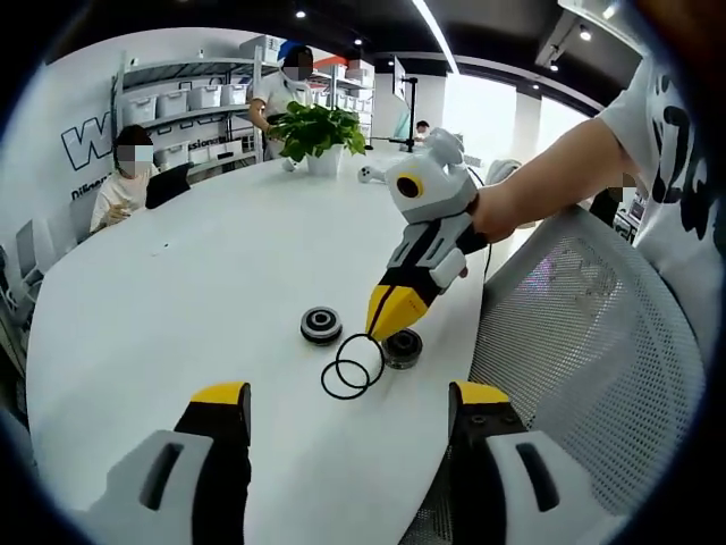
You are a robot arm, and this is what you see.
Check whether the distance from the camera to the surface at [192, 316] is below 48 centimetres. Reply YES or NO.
YES.
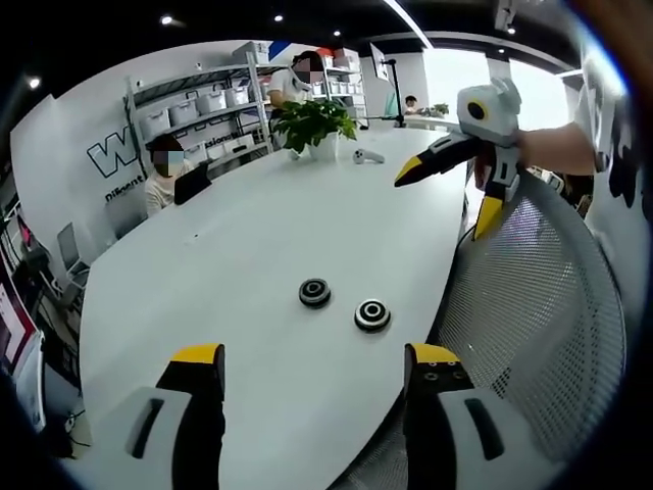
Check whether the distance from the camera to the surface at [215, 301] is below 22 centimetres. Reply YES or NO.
NO.
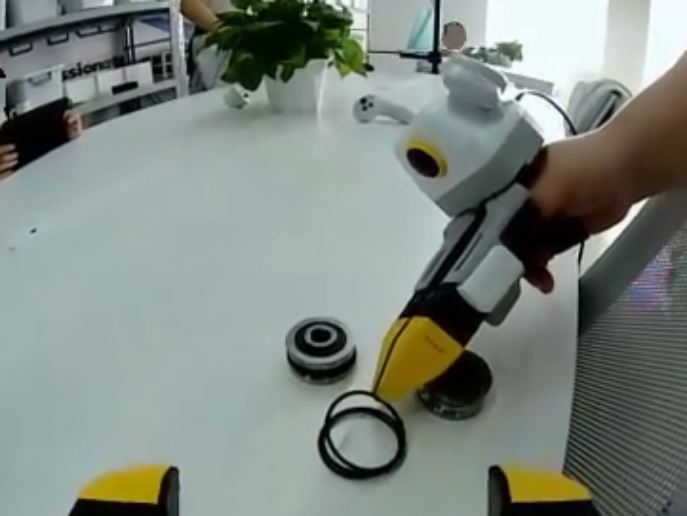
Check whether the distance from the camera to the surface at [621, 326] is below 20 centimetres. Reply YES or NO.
NO.
